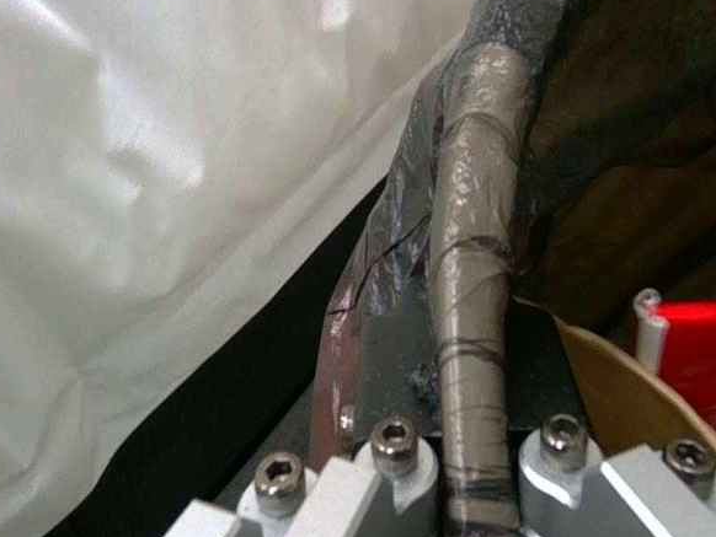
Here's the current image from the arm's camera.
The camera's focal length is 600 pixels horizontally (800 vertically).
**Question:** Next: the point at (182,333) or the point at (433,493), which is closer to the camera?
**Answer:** the point at (433,493)

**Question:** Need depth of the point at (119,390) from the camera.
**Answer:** about 31 cm

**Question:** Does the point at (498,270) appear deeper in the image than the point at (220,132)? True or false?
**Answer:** false

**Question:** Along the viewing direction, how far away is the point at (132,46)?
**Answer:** about 25 cm

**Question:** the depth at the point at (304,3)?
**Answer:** about 31 cm

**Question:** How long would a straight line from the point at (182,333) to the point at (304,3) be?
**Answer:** about 14 cm

